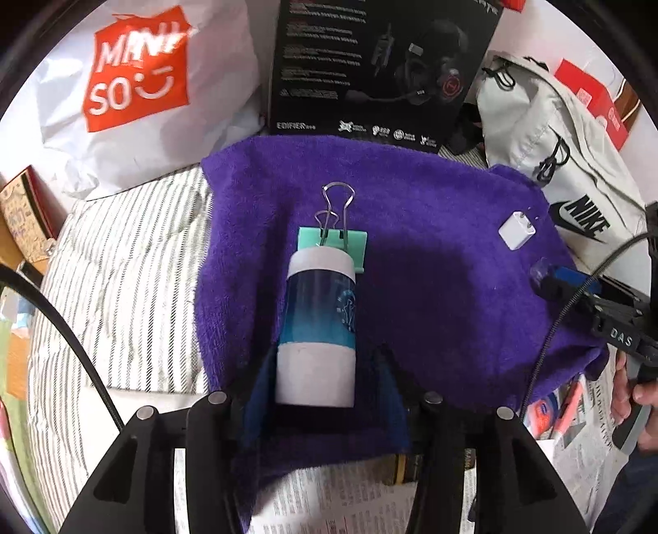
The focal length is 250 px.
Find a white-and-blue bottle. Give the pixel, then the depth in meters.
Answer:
[317,329], 0.103 meters

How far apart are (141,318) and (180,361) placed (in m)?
0.041

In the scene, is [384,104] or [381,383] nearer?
[381,383]

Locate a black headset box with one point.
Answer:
(383, 70)

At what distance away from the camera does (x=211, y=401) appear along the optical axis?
2.79 inches

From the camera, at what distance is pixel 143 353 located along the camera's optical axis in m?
0.120

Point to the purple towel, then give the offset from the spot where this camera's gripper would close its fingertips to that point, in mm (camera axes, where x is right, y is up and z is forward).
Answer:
[432, 296], offset (73, 27, 30)

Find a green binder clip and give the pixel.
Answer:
[333,242]

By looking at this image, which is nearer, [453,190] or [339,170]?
[339,170]

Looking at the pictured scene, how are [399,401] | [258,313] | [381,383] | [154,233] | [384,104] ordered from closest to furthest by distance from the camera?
1. [399,401]
2. [381,383]
3. [258,313]
4. [154,233]
5. [384,104]

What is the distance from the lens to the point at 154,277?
5.63 inches

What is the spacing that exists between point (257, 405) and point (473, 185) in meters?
0.260

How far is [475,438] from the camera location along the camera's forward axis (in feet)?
0.202

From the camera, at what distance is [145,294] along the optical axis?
0.137 m

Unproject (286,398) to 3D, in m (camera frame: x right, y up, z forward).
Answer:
(-0.015, -0.045, 0.092)

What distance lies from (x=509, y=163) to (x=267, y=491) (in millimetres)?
390

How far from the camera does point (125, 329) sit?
12.3 centimetres

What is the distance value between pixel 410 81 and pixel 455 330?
23.5 cm

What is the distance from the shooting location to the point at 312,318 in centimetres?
10.6

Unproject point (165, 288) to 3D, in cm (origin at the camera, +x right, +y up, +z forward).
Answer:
(-10.4, -0.2, 14.1)

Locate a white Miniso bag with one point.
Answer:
(136,82)

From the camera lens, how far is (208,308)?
0.337ft
